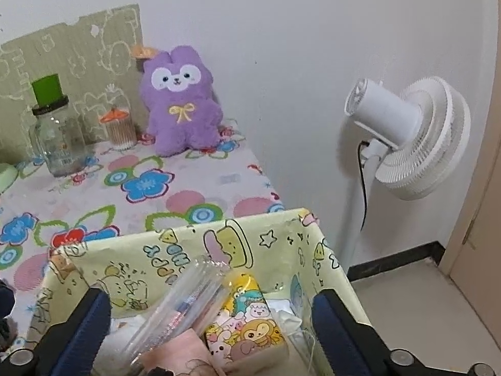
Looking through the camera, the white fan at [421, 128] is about 512 mm away.
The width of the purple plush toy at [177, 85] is 123 mm.
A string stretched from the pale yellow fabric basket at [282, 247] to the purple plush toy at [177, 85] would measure 399 mm.
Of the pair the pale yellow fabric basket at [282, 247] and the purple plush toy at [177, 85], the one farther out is the purple plush toy.
